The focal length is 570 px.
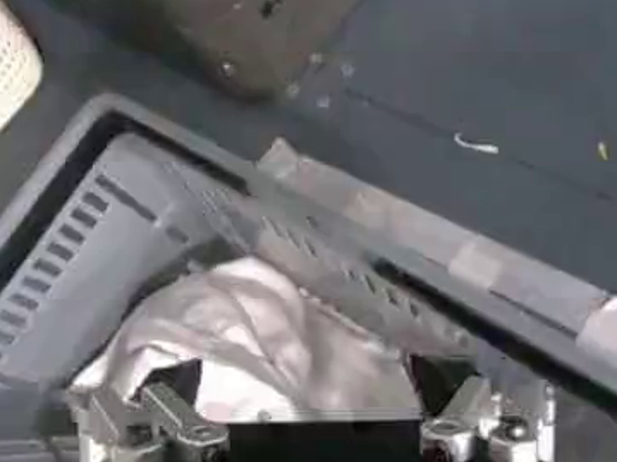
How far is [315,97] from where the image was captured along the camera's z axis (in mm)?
654

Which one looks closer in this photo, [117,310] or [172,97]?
[117,310]

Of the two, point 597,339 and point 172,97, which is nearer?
point 597,339

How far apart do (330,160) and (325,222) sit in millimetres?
275

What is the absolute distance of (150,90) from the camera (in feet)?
2.476

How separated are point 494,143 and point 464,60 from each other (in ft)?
0.347

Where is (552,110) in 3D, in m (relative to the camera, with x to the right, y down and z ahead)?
(0.234, -0.115, 0.555)

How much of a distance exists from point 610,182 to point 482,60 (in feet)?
0.606

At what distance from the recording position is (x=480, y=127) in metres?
0.576

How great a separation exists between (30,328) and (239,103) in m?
0.364

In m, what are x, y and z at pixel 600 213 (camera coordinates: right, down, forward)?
(0.255, -0.015, 0.504)

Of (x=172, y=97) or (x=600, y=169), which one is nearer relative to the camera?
(x=600, y=169)

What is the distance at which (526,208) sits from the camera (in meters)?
0.529

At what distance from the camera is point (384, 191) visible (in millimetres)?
582

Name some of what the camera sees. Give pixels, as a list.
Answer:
- basket [11,289]

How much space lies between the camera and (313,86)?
65.9cm

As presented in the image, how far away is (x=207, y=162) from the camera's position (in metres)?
0.402

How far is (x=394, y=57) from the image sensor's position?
2.106 feet
